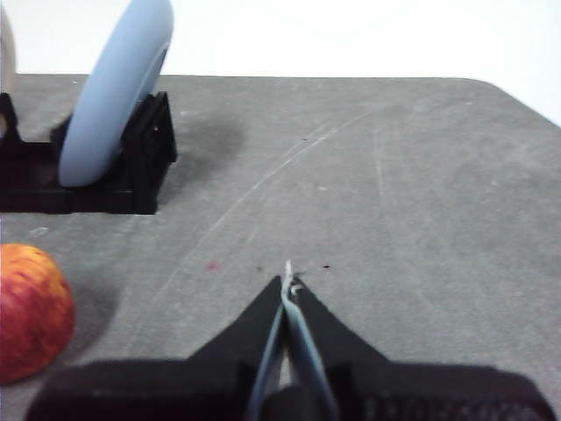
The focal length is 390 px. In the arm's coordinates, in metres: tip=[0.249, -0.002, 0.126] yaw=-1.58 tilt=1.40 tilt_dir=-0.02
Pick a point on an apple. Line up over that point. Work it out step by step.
Apple: at (29, 313)
Going straight down, the gripper lands: below the image
Offset right in the image ≈ -0.131 m
Offset up in the image ≈ 0.050 m
Image right, in the arm's axes = (cos(yaw), sin(yaw)) = (cos(-1.58), sin(-1.58)) = (-0.009, -1.000)
Image up, in the arm's axes = (-sin(yaw), cos(yaw)) = (1.000, -0.009)
Move = offset right × image right + offset up × image up = -0.131 × (-0.009, -1.000) + 0.050 × (1.000, -0.009) = (0.051, 0.131) m
New position = tip + move = (0.249, -0.002) + (0.051, 0.131) = (0.300, 0.129) m
Length of the move = √(0.051² + 0.131²) = 0.141 m
Lined up before the move (within 0.02 m)? 0.141 ≥ 0.02, so no
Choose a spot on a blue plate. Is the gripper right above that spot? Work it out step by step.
Blue plate: at (114, 87)
Going straight down, the gripper lands: below the image
Offset right in the image ≈ -0.122 m
Offset up in the image ≈ 0.182 m
Image right, in the arm's axes = (cos(yaw), sin(yaw)) = (cos(-1.58), sin(-1.58)) = (-0.009, -1.000)
Image up, in the arm's axes = (-sin(yaw), cos(yaw)) = (1.000, -0.009)
Move = offset right × image right + offset up × image up = -0.122 × (-0.009, -1.000) + 0.182 × (1.000, -0.009) = (0.183, 0.120) m
New position = tip + move = (0.249, -0.002) + (0.183, 0.120) = (0.432, 0.118) m
Length of the move = √(0.183² + 0.120²) = 0.219 m
Lined up (within 0.02 m)? 0.219 ≥ 0.02, so no
